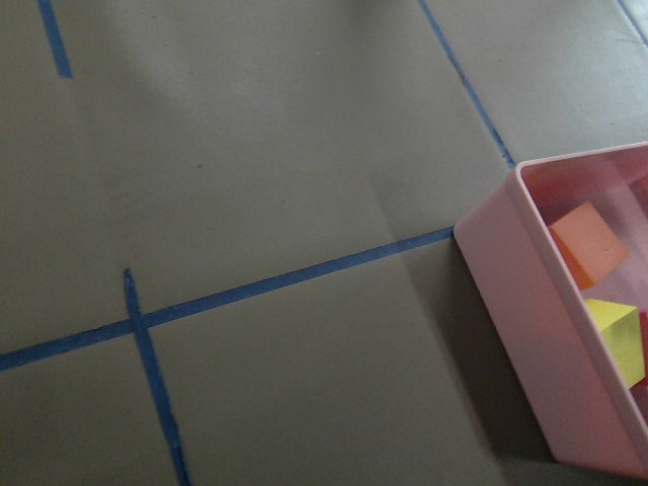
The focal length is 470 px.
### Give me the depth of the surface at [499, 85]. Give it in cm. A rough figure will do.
53 centimetres.

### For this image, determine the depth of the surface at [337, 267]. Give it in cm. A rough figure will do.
38 centimetres.

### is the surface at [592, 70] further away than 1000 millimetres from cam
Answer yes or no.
No.

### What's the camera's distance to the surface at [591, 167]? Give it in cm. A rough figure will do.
42 centimetres.

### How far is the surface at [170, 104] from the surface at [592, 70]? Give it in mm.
534 millimetres.

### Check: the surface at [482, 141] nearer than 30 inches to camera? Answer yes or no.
Yes.

